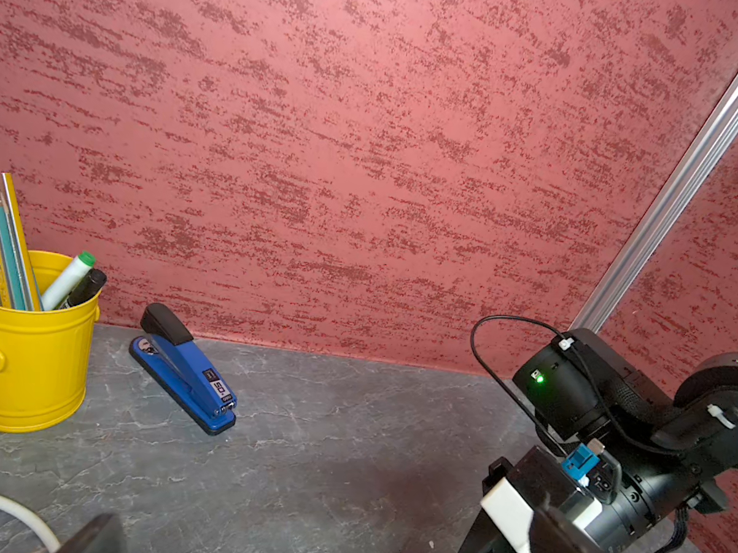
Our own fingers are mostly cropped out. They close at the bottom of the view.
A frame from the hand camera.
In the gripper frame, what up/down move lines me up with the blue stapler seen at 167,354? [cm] 16.3 cm down
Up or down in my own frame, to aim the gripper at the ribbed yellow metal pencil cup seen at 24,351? down
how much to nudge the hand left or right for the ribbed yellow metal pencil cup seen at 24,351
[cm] 23.0 cm to the left
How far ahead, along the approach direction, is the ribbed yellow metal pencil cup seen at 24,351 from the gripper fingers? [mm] 203 mm
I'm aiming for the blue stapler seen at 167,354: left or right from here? left
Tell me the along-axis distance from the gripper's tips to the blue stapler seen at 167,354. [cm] 30.7 cm
